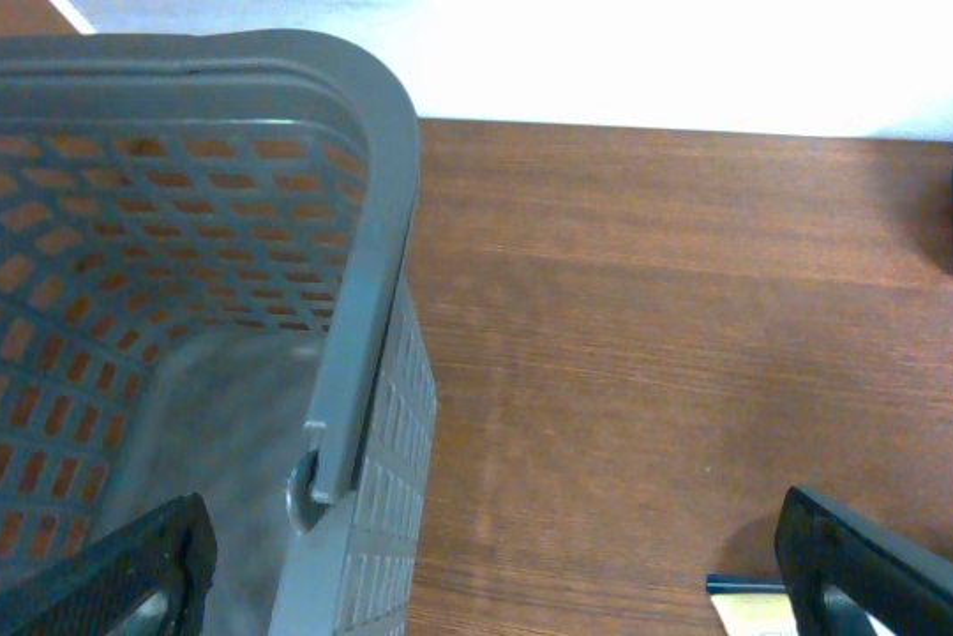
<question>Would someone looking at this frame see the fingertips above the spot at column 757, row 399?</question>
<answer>No.</answer>
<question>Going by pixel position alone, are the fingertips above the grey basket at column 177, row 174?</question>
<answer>No.</answer>
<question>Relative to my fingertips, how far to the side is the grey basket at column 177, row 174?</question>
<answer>Left: 0.187 m.</answer>
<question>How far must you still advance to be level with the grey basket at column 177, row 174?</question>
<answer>0.263 m.</answer>
